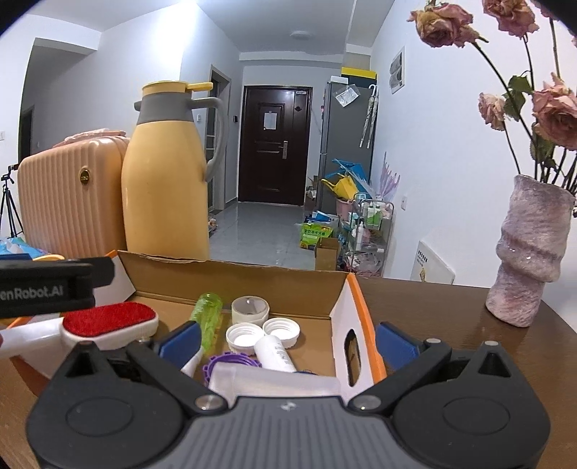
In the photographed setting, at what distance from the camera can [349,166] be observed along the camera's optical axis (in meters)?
2.445

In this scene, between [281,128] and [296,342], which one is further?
[281,128]

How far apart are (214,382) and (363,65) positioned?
378.5cm

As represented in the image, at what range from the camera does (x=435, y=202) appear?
3.808 feet

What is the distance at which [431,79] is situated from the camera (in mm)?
1063

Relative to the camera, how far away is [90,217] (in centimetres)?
33.9

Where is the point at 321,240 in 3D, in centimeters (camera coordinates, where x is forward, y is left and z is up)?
(223.1, -26.8, 17.0)

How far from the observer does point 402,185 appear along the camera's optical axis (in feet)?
5.412

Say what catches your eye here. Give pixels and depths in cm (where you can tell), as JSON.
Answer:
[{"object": "pink vase", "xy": [523, 259]}, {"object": "translucent container", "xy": [274, 378], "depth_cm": 15.7}, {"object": "white ring", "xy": [250, 308]}, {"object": "purple ring", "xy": [209, 367]}, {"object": "white tube", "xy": [275, 355], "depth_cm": 23.6}]

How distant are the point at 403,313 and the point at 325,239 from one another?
1.904 metres

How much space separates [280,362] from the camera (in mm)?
228

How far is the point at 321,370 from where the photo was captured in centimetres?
25.7

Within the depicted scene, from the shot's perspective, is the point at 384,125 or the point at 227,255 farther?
the point at 227,255

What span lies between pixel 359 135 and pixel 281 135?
1.983 metres

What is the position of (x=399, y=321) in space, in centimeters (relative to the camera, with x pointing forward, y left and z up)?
(34.7, -15.4, -8.4)

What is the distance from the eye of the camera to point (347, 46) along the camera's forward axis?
104.01 inches

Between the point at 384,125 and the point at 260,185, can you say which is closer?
the point at 384,125

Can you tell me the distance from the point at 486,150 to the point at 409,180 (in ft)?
2.720
